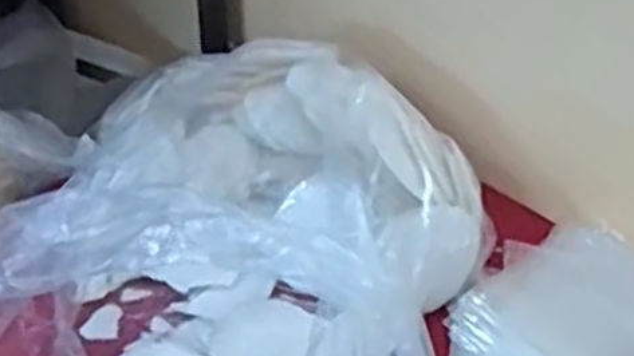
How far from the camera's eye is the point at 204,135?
760 mm

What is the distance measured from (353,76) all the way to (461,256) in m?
0.149

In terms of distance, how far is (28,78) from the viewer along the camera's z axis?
1.030m

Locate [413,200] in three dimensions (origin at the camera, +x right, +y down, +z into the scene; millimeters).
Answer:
(65, 15, 646)

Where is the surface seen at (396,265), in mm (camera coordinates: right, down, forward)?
(52, 57, 623)

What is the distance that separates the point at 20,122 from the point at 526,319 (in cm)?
39.8

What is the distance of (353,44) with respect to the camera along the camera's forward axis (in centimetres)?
85.2

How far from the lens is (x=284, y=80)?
720 millimetres

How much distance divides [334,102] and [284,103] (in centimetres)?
6.2

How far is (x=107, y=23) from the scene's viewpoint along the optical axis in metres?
1.147

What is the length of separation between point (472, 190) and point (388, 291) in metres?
0.119

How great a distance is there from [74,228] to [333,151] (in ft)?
0.628

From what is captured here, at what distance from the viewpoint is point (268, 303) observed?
26.31 inches

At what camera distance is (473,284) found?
0.691 meters

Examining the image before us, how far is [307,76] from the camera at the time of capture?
27.10 inches

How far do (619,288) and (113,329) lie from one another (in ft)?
1.190

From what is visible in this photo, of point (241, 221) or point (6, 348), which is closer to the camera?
point (241, 221)

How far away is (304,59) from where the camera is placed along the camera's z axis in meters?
0.717

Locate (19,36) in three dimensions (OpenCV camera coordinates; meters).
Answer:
(-0.305, -0.145, 1.020)
